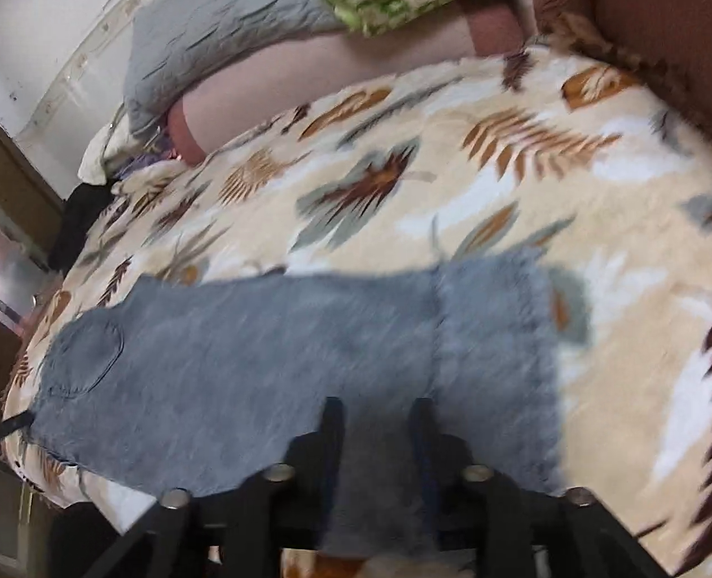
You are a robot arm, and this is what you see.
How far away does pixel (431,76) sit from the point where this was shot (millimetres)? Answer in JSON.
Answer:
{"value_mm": 500}
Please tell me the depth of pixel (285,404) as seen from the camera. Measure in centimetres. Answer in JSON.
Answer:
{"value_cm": 19.9}
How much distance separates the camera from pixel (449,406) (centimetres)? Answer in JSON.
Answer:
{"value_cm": 16.1}
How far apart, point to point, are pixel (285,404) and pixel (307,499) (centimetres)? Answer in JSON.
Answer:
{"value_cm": 13.3}
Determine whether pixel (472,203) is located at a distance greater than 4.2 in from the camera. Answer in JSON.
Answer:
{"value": true}
